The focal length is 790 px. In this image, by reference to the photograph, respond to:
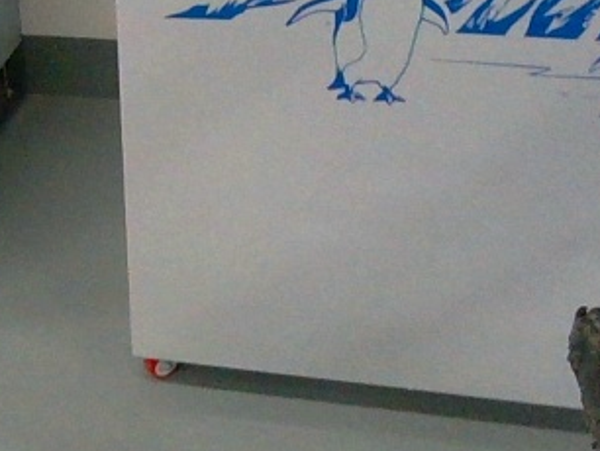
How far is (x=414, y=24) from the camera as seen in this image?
0.520 meters

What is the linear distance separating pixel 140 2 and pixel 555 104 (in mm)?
289

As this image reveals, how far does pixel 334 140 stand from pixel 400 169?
0.054 meters

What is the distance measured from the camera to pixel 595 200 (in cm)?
59.2

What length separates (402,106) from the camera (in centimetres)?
55.5

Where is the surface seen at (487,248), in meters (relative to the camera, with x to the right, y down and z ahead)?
(0.139, 0.016, 0.620)

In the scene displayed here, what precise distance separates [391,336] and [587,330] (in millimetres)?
587

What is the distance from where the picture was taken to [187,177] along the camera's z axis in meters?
0.597

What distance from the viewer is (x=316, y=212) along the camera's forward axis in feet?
1.998

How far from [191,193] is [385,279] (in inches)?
6.73

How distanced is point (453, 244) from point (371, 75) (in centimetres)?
15.4

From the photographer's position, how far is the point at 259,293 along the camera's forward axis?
66.9cm

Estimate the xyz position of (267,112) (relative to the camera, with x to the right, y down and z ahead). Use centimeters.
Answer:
(-2.4, -8.1, 56.2)

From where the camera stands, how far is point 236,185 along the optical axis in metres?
0.599

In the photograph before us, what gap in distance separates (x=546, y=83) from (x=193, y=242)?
0.944 ft

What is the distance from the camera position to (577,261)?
0.623m

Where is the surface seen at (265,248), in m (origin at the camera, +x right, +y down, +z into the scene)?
(-0.029, 0.018, 0.635)

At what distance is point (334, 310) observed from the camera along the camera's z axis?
0.675m
